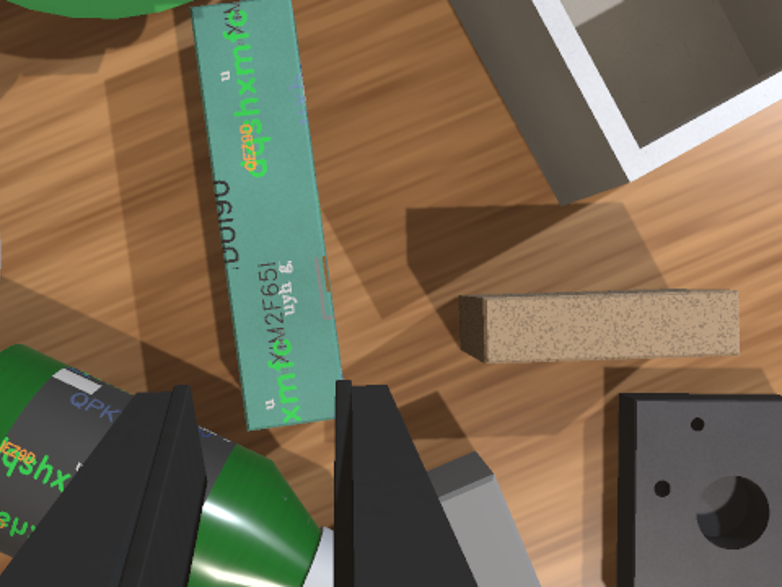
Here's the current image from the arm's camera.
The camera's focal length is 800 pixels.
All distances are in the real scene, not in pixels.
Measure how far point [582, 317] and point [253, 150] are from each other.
0.10 m
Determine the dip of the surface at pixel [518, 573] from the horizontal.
0°
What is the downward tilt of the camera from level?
86°
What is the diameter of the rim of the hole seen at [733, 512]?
0.02 m
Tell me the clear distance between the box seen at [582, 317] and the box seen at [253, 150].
0.04 m
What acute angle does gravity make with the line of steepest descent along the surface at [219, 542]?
72°
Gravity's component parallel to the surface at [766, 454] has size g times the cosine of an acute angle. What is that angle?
90°
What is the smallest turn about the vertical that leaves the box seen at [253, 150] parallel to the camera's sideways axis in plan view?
82°
